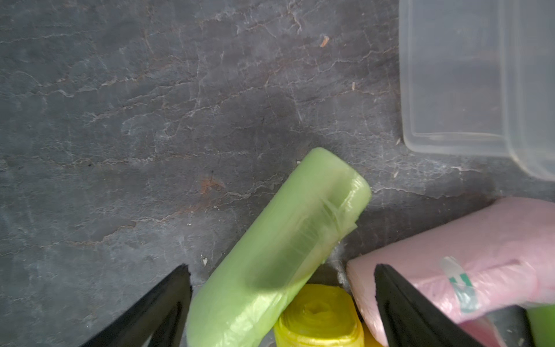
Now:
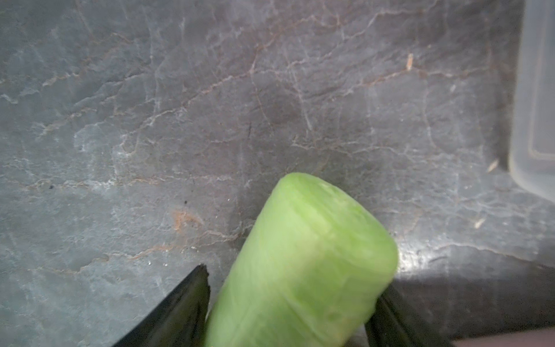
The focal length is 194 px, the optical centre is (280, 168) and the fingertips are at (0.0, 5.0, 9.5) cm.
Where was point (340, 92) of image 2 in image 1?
[318, 100]
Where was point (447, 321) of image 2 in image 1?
[386, 240]
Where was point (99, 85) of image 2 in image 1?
[152, 87]
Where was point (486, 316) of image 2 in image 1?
[406, 233]
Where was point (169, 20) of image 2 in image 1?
[213, 51]
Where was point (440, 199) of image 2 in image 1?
[374, 161]
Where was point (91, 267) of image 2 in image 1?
[116, 235]
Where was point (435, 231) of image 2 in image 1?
[374, 181]
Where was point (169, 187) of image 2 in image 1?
[200, 160]
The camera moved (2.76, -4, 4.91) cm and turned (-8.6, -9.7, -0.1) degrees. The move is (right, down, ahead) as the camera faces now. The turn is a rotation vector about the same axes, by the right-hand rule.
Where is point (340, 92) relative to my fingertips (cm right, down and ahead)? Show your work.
Same point in image 1: (318, 100)
Lens distortion: small
Without the rotation = (318, 100) rotated by (8.6, 9.7, 0.1) degrees = (358, 61)
Disparity in y = 61 - 92 = -31 px
Pixels from centre = 61 - 168 = -107 px
Depth = (focal length * move down - pixels from centre * move ahead) / disparity = (194 * (-4) - (-107) * 4.91) / (-31) = (-776 - (-525.37)) / (-31) = -250.63 / (-31) = 8.1 cm
Right of the camera ≈ 2.5 cm
Down from the camera ≈ -3.0 cm
From the fingertips = (right, down, depth) - fingertips = (2.5, -3.0, 8.1) - (0.0, 5.0, 9.5) = (2.5, -8.0, -1.4) cm
Between the fingers? no
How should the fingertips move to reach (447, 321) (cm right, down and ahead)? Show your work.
Same point in image 1: (386, 240)
Lens distortion: small
Without the rotation = (386, 240) rotated by (8.6, 9.7, 0.1) degrees = (427, 215)
Disparity in y = 215 - 321 = -106 px
Pixels from centre = 215 - 168 = 47 px
Depth = (focal length * move down - pixels from centre * move ahead) / disparity = (194 * (-4) - 47 * 4.91) / (-106) = (-776 - 230.77) / (-106) = -1006.77 / (-106) = 9.5 cm
Right of the camera ≈ 8.2 cm
Down from the camera ≈ 7.1 cm
From the fingertips = (right, down, depth) - fingertips = (8.2, 7.1, 9.5) - (0.0, 5.0, 9.5) = (8.2, 2.1, 0.0) cm
Between the fingers? no
